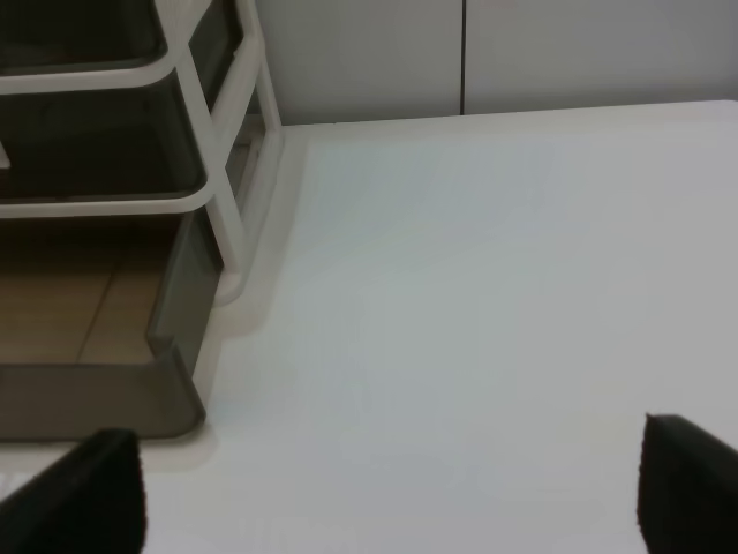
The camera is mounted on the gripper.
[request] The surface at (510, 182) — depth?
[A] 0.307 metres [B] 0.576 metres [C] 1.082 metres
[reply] B
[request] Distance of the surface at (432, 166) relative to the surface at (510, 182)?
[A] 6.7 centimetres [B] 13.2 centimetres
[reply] A
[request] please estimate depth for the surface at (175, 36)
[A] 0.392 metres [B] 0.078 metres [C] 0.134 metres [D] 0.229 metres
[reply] A
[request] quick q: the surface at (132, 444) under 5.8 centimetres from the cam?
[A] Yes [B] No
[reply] B
